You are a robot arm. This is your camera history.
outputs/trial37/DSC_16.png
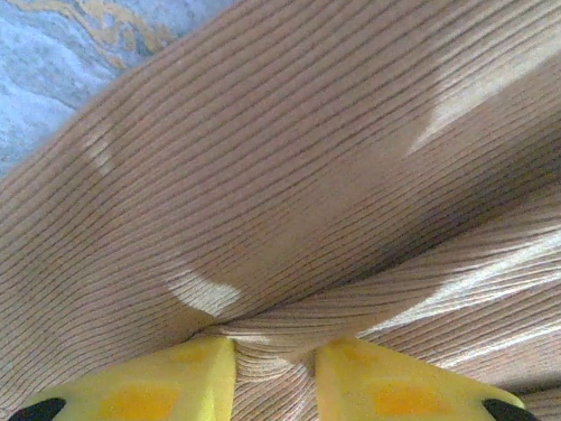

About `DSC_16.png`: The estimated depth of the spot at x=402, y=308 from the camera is 80 millimetres.
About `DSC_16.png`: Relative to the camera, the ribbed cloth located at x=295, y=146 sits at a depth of 65 millimetres.
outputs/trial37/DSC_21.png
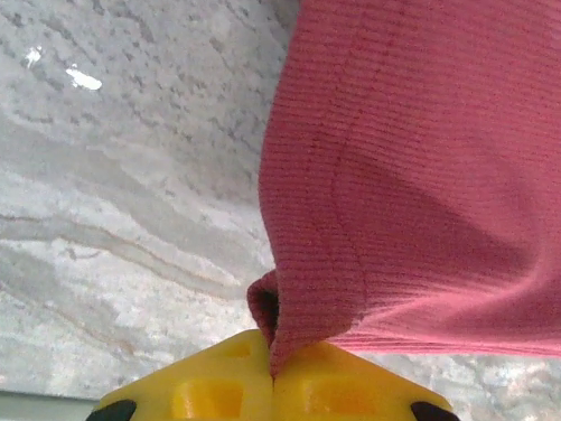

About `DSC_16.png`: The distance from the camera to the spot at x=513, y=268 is 80 millimetres.
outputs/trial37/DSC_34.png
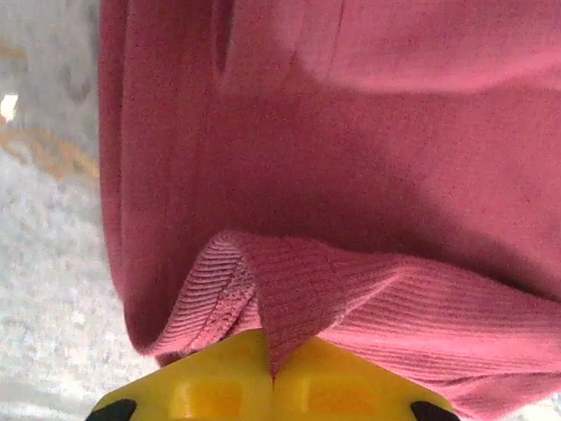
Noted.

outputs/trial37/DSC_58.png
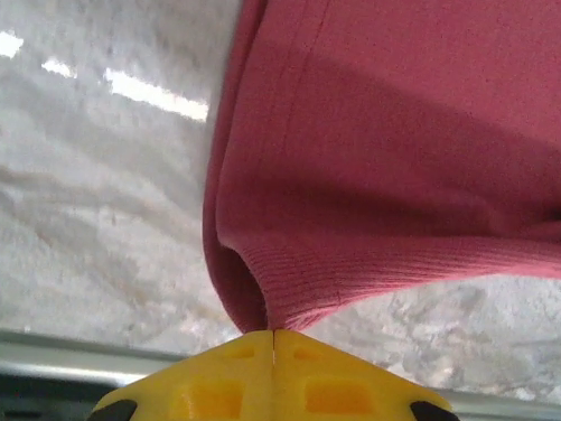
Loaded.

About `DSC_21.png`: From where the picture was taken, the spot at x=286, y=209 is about 99 millimetres away.
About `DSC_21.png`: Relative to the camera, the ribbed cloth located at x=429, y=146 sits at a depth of 104 millimetres.
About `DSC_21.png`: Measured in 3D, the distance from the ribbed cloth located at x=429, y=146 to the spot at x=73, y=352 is 125 millimetres.
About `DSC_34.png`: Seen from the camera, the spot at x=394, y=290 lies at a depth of 113 millimetres.
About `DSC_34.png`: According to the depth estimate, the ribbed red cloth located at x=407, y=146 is 106 millimetres from the camera.
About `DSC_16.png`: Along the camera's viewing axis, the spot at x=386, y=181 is 72 millimetres out.
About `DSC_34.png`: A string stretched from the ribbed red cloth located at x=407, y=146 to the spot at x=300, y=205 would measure 30 millimetres.
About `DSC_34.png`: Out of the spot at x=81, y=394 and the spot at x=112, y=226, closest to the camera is the spot at x=112, y=226.
